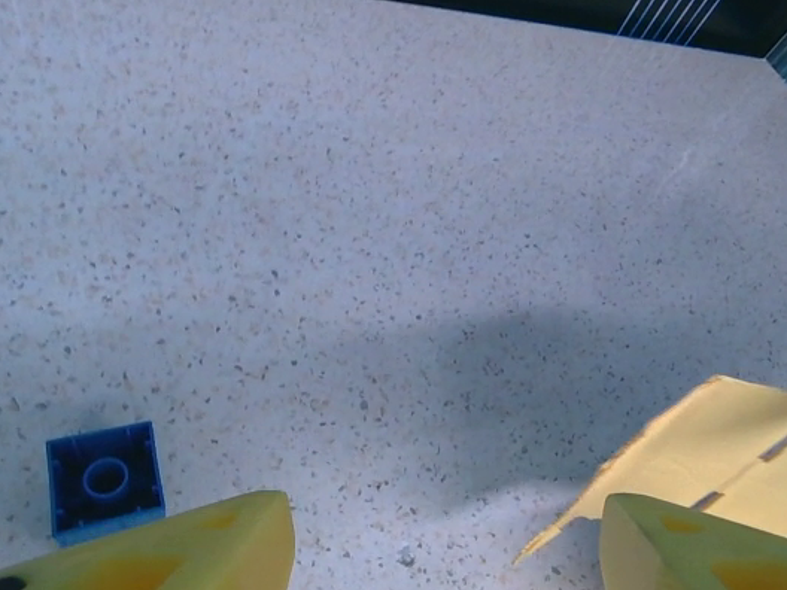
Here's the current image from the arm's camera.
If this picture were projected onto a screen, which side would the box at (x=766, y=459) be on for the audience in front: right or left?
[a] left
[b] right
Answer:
[b] right
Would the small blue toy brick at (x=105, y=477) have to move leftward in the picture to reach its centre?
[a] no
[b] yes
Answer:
[a] no
